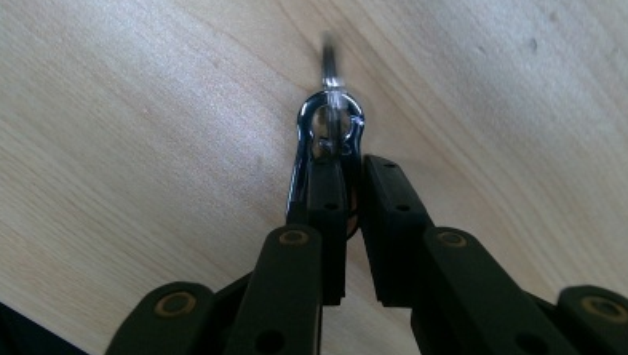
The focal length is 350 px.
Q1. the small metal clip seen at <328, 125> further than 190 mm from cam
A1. Nope

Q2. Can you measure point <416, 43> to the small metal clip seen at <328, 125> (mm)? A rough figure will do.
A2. 35 mm

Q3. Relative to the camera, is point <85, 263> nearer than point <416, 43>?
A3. Nope

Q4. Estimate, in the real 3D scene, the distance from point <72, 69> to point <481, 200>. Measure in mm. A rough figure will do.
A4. 126 mm

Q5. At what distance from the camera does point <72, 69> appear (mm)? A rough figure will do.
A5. 97 mm

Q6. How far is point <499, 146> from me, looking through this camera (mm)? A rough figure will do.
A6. 101 mm

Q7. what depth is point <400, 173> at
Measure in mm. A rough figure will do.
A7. 97 mm

